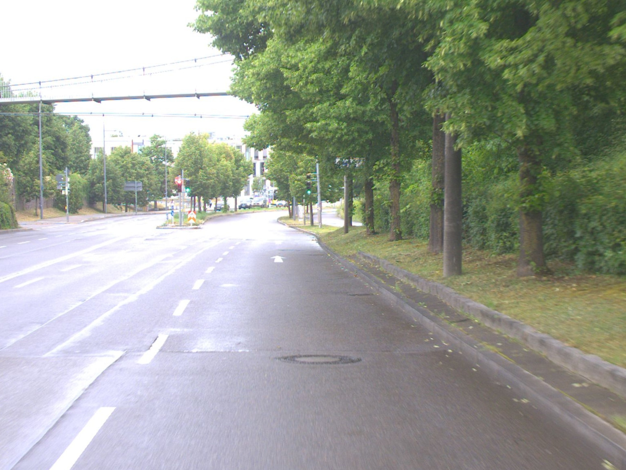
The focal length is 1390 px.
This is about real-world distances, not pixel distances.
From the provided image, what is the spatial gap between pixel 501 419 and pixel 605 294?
20.9 ft

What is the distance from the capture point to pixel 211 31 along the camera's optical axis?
29.5 meters

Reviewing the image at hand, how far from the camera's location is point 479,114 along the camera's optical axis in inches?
669

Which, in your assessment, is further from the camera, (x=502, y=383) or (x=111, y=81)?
(x=111, y=81)

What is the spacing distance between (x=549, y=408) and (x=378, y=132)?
35186mm

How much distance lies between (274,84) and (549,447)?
3091 cm

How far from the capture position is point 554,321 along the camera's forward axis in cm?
1398

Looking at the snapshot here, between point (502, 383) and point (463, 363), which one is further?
point (463, 363)

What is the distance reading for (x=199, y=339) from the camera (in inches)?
627

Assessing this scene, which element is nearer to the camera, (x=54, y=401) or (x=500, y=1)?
(x=54, y=401)

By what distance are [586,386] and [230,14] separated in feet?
63.1

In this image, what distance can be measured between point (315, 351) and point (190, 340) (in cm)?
185

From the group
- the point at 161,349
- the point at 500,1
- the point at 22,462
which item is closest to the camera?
the point at 22,462

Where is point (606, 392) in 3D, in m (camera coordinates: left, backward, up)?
(-2.19, -10.38, -1.16)

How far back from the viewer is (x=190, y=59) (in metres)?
66.9

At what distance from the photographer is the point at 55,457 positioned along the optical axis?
8.57 m

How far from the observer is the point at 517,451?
8.82 m

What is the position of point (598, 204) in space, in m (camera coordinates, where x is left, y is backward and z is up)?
(-3.69, -17.98, 0.39)

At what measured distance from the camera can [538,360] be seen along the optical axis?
1246cm

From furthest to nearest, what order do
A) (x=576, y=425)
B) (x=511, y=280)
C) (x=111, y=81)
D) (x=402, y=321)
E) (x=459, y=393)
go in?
1. (x=111, y=81)
2. (x=511, y=280)
3. (x=402, y=321)
4. (x=459, y=393)
5. (x=576, y=425)

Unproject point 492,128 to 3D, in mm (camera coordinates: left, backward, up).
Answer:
(-2258, -17478, 1327)

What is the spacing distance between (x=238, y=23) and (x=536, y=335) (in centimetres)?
1659

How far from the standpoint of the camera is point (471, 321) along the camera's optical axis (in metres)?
16.6
